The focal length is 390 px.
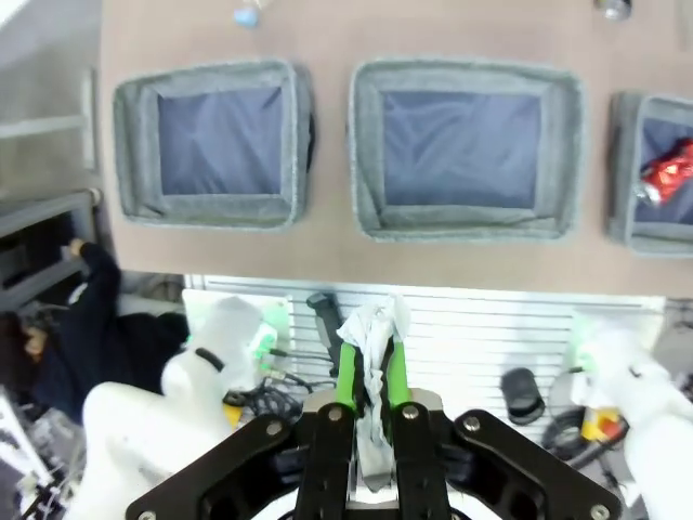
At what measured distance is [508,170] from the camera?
1.629 feet

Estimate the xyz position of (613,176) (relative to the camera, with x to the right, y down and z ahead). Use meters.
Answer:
(0.373, -0.129, 0.458)

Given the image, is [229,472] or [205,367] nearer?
[229,472]

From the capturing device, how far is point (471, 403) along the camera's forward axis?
0.822 meters

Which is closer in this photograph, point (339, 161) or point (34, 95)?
point (339, 161)

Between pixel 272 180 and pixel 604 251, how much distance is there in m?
0.516

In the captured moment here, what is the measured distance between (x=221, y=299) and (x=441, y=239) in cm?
51.3

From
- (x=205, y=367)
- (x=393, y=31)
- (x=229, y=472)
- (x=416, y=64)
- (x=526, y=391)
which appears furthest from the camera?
(x=526, y=391)

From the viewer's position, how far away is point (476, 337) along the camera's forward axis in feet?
2.497

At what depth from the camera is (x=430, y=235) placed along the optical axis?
479 mm

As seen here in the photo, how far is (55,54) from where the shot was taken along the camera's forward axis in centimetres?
134.8

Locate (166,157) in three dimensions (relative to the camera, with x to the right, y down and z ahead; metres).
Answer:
(-0.291, -0.174, 0.561)

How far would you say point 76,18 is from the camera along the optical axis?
1.276m

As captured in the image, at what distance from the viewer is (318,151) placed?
53.2cm

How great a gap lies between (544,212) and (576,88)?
0.593ft

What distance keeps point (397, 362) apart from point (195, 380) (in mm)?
540

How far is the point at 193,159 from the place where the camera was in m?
0.556
